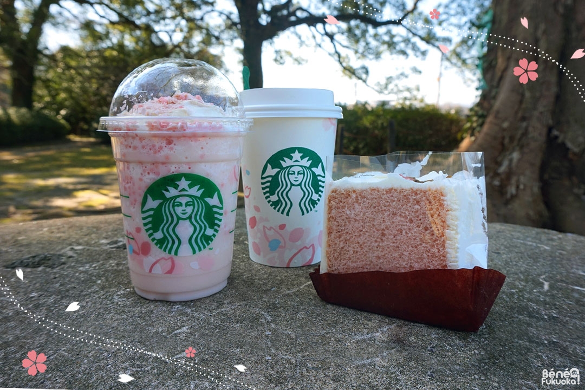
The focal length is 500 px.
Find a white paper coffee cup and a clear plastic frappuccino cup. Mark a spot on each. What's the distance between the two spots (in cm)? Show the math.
White paper coffee cup: at (287, 172), depth ≈ 37.6 cm
Clear plastic frappuccino cup: at (177, 175), depth ≈ 31.4 cm
Difference across the image ≈ 6.8 cm
Depth difference = 37.6 - 31.4 = 6.2 cm
Straight-line distance = √(difference across the image² + depth difference²) = √(6.8² + 6.2²) = 9.2 cm
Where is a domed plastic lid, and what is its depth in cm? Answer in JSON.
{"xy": [176, 91], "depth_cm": 33.4}
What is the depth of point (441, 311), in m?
0.296
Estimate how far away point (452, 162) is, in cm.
32.0
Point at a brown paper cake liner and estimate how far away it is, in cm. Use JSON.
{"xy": [416, 294], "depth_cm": 30.1}
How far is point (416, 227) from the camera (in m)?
0.307
